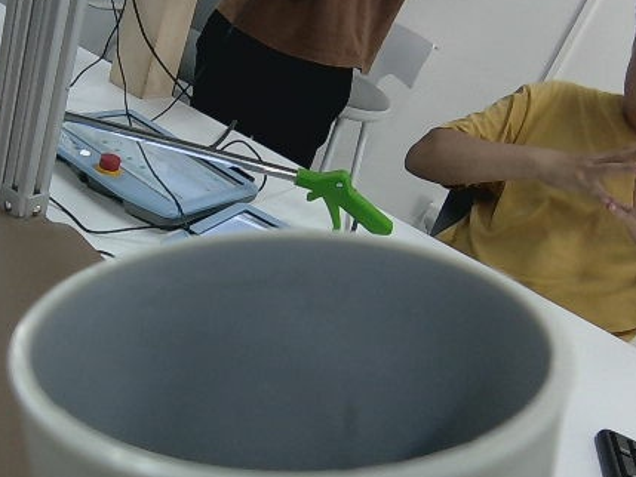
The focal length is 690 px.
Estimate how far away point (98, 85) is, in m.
1.332
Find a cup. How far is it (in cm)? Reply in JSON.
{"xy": [294, 405], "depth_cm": 14.6}
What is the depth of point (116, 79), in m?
1.355
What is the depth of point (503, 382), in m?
0.122
